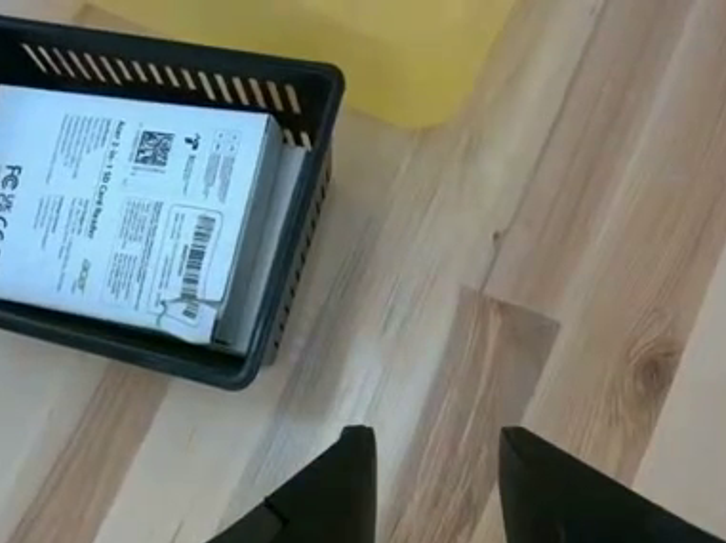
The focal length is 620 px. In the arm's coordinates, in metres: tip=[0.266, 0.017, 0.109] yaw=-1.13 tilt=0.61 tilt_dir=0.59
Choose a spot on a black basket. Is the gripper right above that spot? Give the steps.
Black basket: pixel (6, 50)
Going straight down, the gripper lands at: (450, 483)
Offset right in the picture ≈ -0.165 m
Offset up in the picture ≈ 0.163 m
Picture right, in the arm's axes = (cos(yaw), sin(yaw)) = (cos(-1.13), sin(-1.13)) = (0.427, -0.904)
Picture up, in the arm's axes = (-sin(yaw), cos(yaw)) = (0.904, 0.427)
Move = offset right · picture right + offset up · picture up = -0.165 · (0.427, -0.904) + 0.163 · (0.904, 0.427) = (0.077, 0.219) m
New position = tip + move = (0.266, 0.017) + (0.077, 0.219) = (0.343, 0.236) m
Length of the move = √(0.077² + 0.219²) = 0.232 m
Lined up (within 0.02 m)? 0.232 ≥ 0.02, so no
